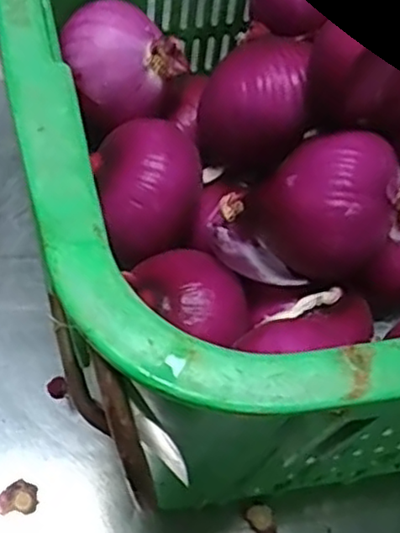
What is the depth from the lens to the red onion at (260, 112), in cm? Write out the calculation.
Opposite edges: (262, 35), (262, 170)
Physical size across the view ≈ 9.7 cm
Size in the image = 170 - 35 = 135 px
Focal length ≈ 670 px
Depth = focal length × physical size / size in the image = 670 × 9.7 / 135 = 48.1 cm
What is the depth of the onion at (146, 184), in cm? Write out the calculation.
Opposite edges: (131, 120), (131, 268)
Physical size across the view ≈ 10.7 cm
Size in the image = 268 - 120 = 148 px
Depth = focal length × physical size / size in the image = 670 × 10.7 / 148 = 48.4 cm
